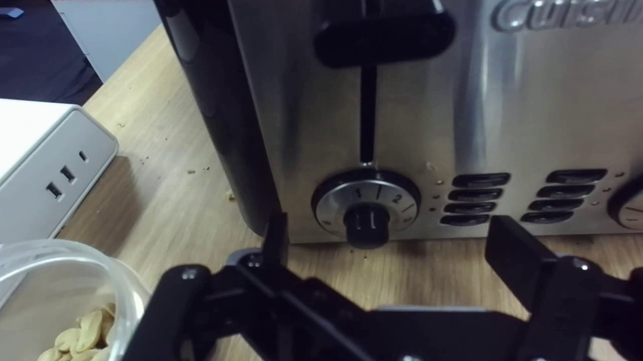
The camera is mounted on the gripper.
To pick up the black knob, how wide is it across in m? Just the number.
0.019
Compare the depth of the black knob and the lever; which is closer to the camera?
lever
